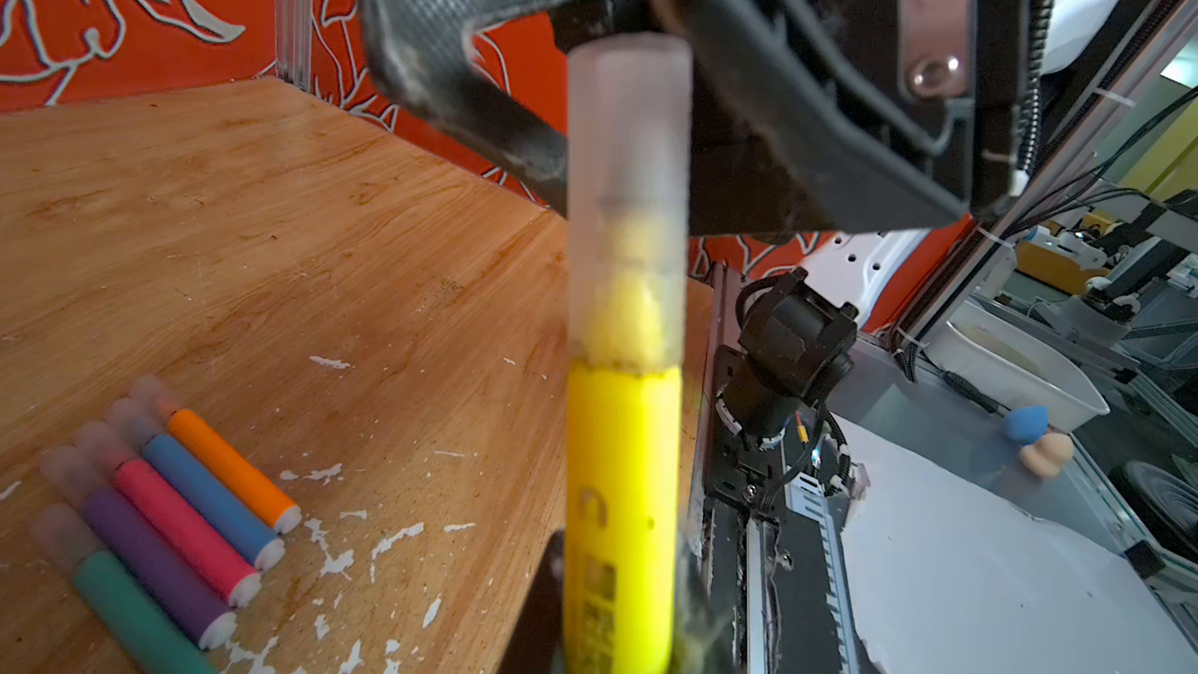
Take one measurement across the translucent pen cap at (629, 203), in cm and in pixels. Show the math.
True span ≈ 1.4 cm
Edges: (568, 203), (687, 203)
Span in the image = 687 - 568 = 119 px
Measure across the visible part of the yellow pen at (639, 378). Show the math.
True span ≈ 1.4 cm
Edges: (568, 378), (681, 379)
Span in the image = √((681 - 568)² + (379 - 378)²) = 113 px
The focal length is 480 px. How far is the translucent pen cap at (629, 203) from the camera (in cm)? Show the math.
Depth = focal length × true span / span in the image = 480 × 1.4 / 119 = 5.6 cm
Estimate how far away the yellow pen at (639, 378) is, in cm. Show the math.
Depth = focal length × true span / span in the image = 480 × 1.4 / 113 = 5.9 cm
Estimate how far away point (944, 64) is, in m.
0.082
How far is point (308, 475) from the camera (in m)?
0.296
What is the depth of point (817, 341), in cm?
37.6
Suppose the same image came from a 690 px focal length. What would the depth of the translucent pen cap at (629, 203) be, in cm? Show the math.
Depth = focal length × true span / span in the image = 690 × 1.4 / 119 = 8.1 cm
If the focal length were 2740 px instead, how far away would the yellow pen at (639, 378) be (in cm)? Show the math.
Depth = focal length × true span / span in the image = 2740 × 1.4 / 113 = 33.9 cm
